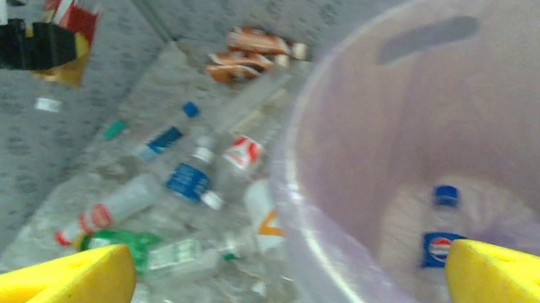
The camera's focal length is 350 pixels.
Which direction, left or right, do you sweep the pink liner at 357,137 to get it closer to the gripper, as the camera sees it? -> left
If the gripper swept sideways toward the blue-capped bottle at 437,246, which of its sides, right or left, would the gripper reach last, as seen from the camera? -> right
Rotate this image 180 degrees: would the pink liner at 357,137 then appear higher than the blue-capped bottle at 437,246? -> no
